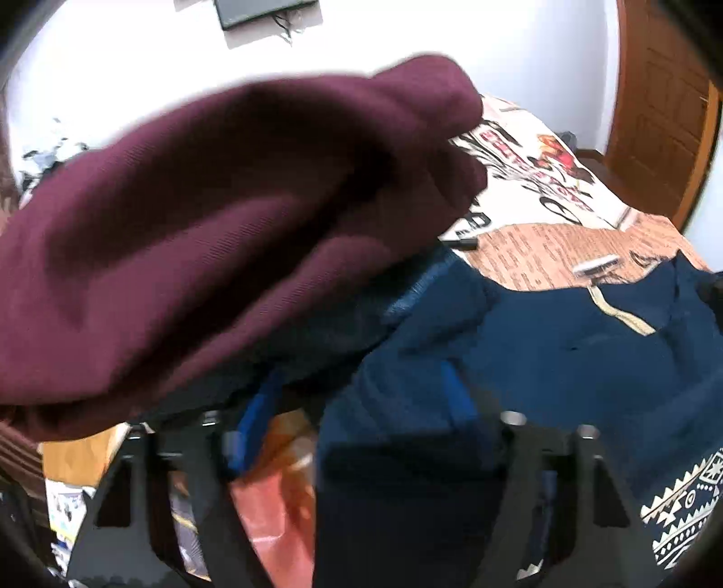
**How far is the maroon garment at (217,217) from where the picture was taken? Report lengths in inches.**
2.1 in.

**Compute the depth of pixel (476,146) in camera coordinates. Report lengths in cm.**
38.8 cm.

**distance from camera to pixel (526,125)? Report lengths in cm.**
43.2 cm.

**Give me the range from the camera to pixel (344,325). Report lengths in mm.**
107 mm.

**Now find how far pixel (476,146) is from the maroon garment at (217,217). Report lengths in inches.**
18.2 in.

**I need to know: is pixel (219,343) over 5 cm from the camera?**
Yes.

